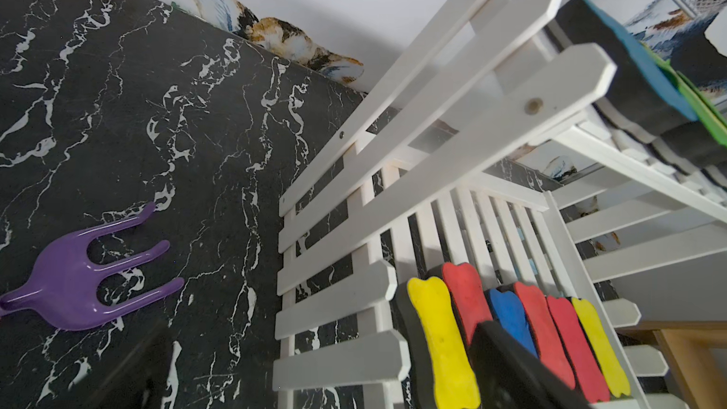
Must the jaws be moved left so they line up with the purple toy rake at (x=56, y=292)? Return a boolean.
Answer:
True
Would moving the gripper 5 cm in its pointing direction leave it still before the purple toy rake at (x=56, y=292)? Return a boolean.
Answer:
True
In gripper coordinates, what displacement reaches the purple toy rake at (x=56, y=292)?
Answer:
19.1 cm to the left, 9.5 cm down, 10.0 cm forward
